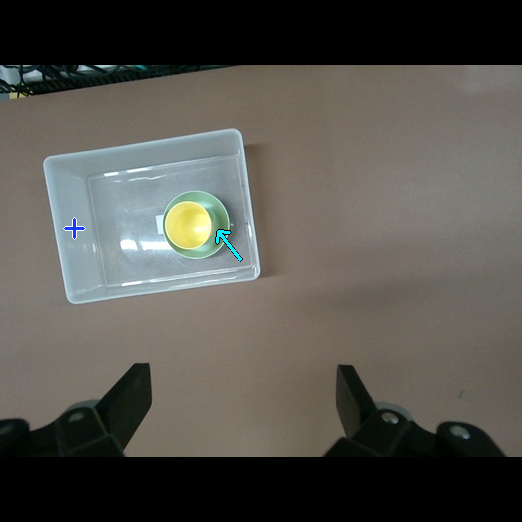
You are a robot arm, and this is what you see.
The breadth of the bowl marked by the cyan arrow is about 0.113 meters.
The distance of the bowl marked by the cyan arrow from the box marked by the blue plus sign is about 0.255 meters.
